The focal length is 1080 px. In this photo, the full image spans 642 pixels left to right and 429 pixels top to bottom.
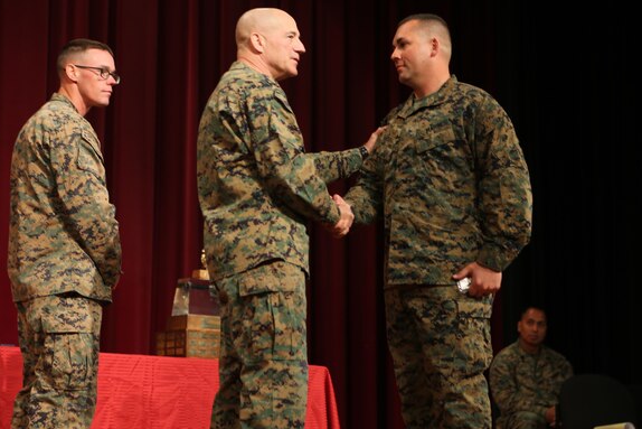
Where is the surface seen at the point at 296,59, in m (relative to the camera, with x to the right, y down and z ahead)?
(-0.08, -0.51, 3.58)

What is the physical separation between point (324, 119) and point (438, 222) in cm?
407

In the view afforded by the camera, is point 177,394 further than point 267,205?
Yes

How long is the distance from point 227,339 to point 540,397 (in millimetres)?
4826

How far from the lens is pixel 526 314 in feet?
25.5

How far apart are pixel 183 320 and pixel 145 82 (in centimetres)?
215

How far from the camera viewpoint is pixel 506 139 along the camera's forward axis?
3445 mm

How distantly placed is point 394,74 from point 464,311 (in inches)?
185

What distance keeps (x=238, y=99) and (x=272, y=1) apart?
414 cm

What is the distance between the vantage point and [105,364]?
447 centimetres

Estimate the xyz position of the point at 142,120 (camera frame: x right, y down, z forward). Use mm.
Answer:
(-1065, -562, 6526)

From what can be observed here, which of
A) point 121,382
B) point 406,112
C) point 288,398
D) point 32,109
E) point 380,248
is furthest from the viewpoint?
point 380,248

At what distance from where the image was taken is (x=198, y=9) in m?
6.87

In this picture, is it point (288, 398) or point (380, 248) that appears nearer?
point (288, 398)

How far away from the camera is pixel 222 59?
692 cm

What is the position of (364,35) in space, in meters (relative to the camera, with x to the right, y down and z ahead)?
(0.31, -1.27, 7.67)

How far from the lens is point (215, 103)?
130 inches

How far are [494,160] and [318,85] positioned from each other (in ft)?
13.3

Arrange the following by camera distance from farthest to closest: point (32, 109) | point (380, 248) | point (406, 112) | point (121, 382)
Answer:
point (380, 248) → point (32, 109) → point (121, 382) → point (406, 112)

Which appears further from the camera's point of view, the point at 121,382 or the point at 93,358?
the point at 121,382

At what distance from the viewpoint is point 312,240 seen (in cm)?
721

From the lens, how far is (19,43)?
20.2 feet

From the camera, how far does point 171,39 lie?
22.2 feet
